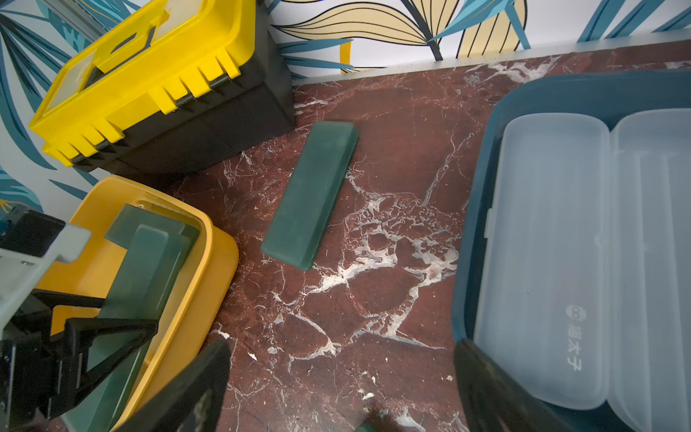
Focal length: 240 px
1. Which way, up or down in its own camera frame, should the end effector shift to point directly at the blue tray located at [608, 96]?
up
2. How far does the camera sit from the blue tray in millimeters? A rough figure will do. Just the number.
200
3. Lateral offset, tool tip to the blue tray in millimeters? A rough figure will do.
right 221
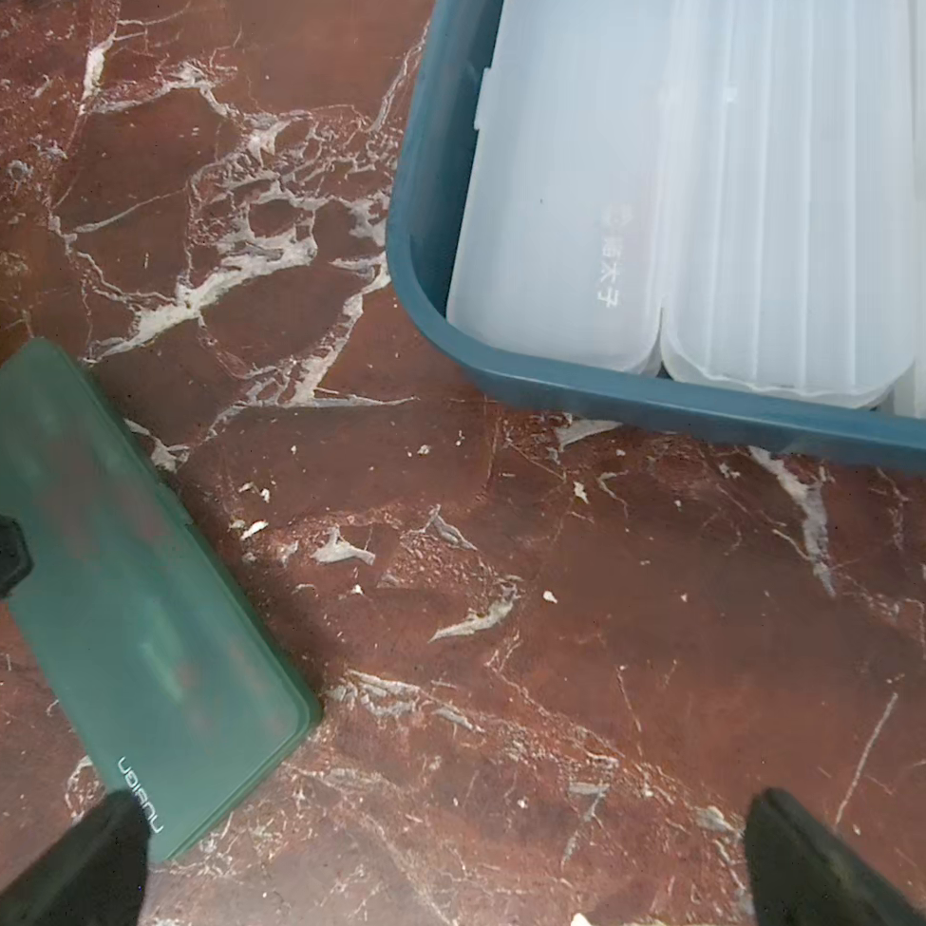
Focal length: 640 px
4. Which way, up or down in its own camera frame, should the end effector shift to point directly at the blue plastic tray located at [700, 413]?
up
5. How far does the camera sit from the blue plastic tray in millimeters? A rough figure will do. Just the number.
184
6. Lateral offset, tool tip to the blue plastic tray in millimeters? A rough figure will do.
right 73
